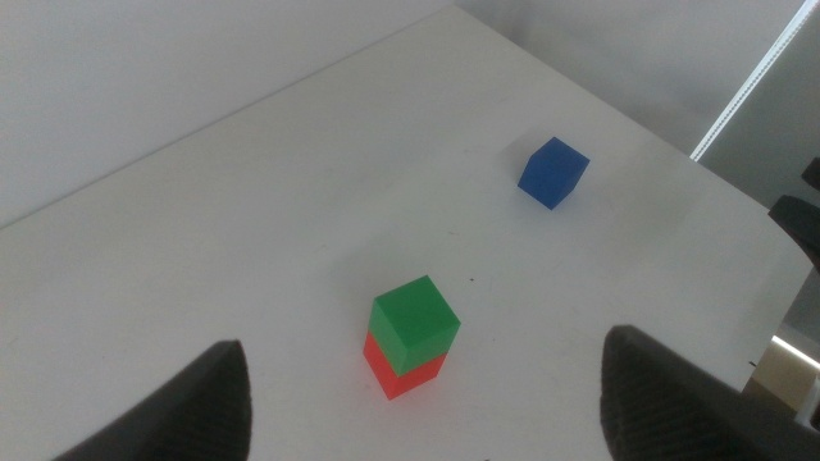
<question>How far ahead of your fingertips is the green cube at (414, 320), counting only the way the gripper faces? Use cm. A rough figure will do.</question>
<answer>26</answer>
